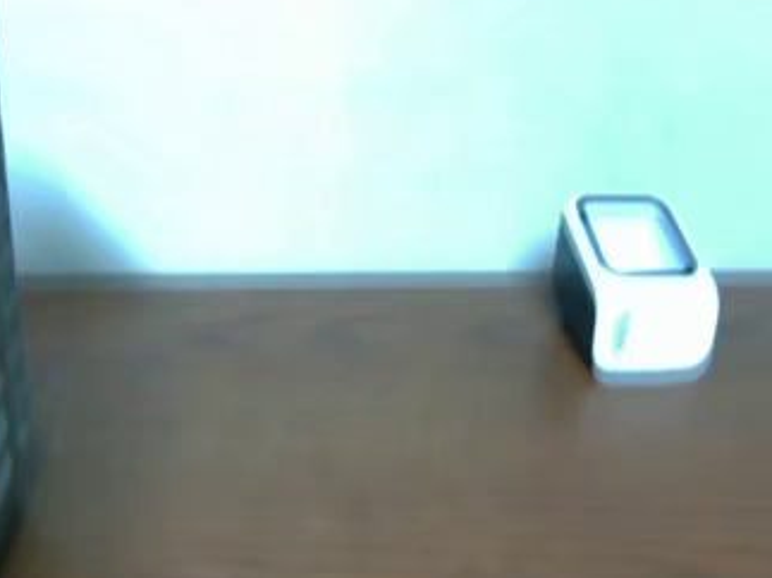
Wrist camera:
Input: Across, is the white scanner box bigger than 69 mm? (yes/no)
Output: yes
